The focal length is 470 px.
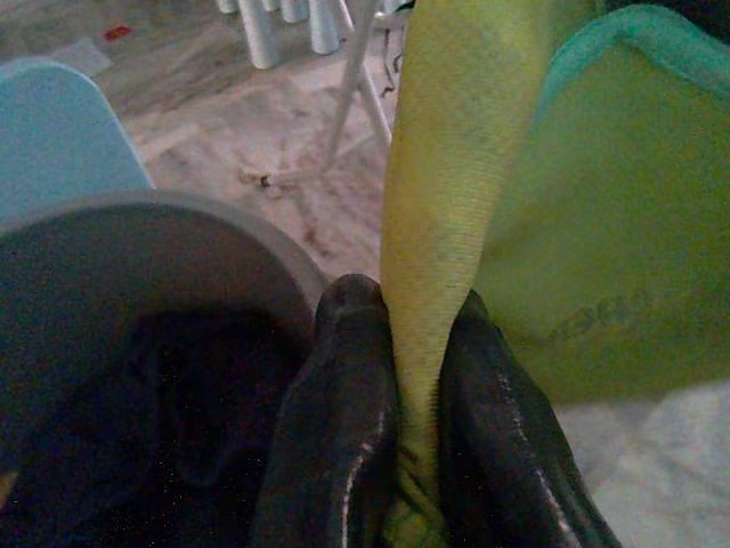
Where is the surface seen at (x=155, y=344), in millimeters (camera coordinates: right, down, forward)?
(-147, 50, 316)

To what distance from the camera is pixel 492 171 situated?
6.4cm

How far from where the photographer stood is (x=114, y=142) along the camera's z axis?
37.9 centimetres

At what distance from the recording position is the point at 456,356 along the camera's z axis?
0.211 feet

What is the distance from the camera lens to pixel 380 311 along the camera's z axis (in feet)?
0.232

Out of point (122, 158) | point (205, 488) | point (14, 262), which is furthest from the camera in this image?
point (122, 158)

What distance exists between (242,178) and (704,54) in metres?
1.123

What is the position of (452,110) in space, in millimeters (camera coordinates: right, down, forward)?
(11, -21, 62)

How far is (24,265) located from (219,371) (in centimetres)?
16.4

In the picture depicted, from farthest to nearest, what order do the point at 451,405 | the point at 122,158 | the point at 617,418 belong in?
the point at 617,418, the point at 122,158, the point at 451,405

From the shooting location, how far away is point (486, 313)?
7.2 centimetres

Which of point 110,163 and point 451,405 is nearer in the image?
point 451,405

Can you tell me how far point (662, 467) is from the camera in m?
0.698

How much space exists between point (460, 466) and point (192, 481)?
22.4 cm

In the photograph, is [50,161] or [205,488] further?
[50,161]

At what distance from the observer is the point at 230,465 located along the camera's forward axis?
0.755ft

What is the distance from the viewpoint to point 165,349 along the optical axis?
30.8 cm

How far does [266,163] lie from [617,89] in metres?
1.123

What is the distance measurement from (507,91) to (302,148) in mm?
1164

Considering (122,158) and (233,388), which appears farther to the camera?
(122,158)

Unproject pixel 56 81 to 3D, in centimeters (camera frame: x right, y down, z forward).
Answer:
(-22.7, -13.7, 33.4)

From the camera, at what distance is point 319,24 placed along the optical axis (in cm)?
133.8
